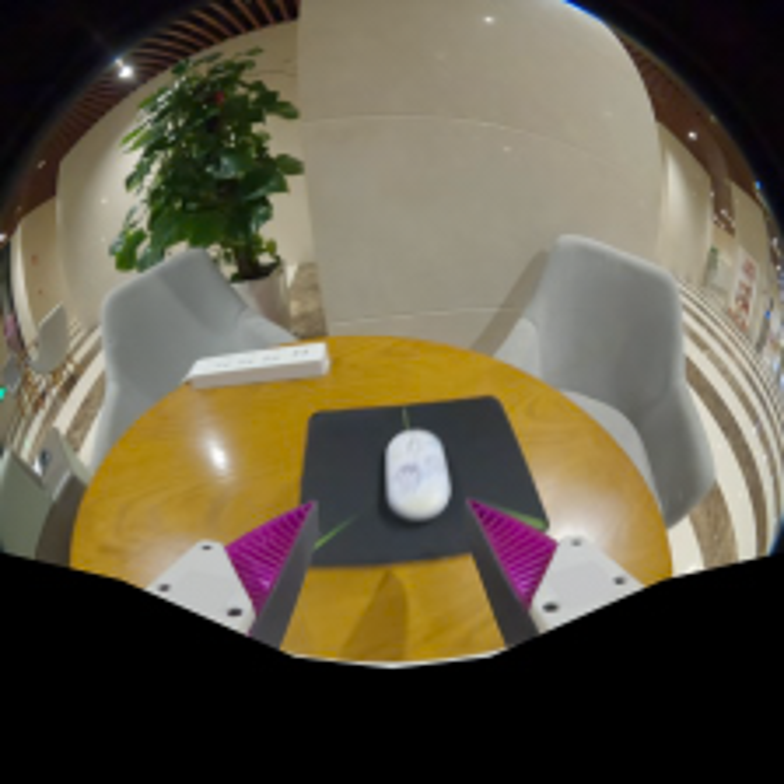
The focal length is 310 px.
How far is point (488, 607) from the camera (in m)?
0.20
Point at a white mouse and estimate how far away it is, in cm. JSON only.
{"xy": [418, 470], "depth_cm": 28.5}
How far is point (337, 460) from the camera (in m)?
0.33
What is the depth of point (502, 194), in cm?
70.8
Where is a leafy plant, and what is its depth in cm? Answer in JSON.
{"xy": [201, 176], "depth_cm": 84.2}
